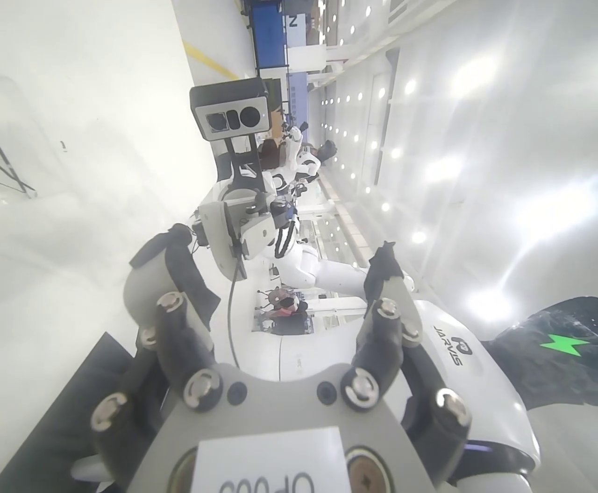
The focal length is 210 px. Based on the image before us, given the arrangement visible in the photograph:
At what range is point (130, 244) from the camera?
341mm

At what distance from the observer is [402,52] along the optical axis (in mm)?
4708

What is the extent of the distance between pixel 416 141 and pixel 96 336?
226.13 inches

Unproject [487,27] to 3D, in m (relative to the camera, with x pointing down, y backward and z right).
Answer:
(-3.319, -3.176, 3.048)

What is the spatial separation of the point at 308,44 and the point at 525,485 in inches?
293.60

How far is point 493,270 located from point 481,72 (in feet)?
10.316

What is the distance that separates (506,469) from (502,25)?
5226 mm

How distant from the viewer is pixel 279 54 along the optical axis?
5.087m

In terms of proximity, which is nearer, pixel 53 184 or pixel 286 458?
pixel 286 458

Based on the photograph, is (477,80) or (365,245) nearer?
(477,80)

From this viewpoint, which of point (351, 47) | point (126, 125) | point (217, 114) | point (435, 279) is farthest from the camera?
point (351, 47)

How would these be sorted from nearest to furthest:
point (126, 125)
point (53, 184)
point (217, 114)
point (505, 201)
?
1. point (217, 114)
2. point (53, 184)
3. point (126, 125)
4. point (505, 201)

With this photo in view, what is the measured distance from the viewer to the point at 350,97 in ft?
21.098

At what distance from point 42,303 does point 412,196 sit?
560.6 cm

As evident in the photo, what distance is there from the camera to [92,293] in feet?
0.891

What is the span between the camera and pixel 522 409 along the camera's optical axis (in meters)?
0.335

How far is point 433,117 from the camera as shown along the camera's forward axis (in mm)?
4097

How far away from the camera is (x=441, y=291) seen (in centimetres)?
427.9

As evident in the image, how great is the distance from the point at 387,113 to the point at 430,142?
64.58 inches

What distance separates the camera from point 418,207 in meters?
4.621

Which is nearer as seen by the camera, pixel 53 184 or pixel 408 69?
pixel 53 184

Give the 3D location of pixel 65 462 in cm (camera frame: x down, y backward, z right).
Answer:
(49.1, -47.0, -50.2)

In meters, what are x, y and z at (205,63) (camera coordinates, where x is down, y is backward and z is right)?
(-2.305, -2.652, -1.046)
